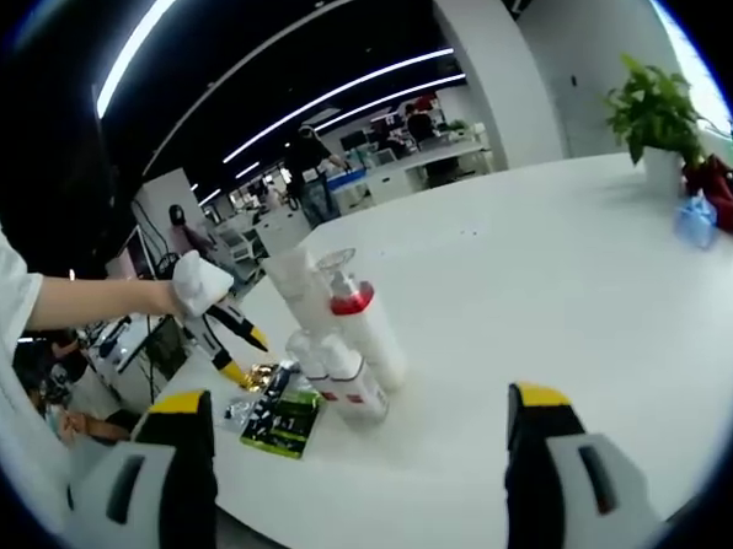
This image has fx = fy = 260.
Distance of pixel (439, 166) from the lens? No need to be exact. 10 ft
For this photo, is pixel (257, 195) or pixel (541, 100) closer to the camera? pixel (541, 100)
Pixel (360, 120) further away than pixel (451, 335)? (Y/N) Y
Of pixel (530, 391) and pixel (221, 326), which sits deeper in the scene? pixel (221, 326)
dist pixel (451, 335) to pixel (221, 326)? No need to be exact. 2 ft
